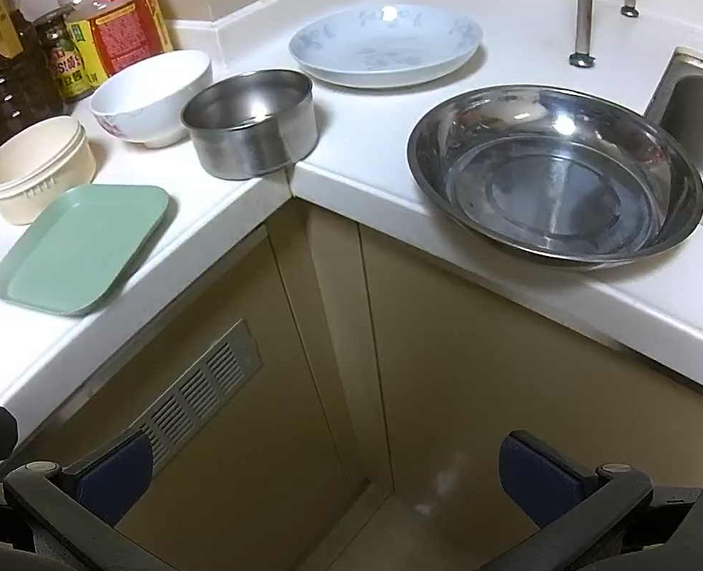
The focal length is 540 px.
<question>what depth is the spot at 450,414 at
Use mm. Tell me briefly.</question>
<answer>Approximately 603 mm.</answer>
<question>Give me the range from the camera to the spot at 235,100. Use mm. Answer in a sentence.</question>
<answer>It's roughly 481 mm from the lens.</answer>
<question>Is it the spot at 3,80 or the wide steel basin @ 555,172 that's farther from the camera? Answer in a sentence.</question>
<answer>The spot at 3,80 lies farther out.</answer>
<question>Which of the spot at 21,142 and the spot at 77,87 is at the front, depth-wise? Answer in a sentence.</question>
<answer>The spot at 21,142 is closest.</answer>
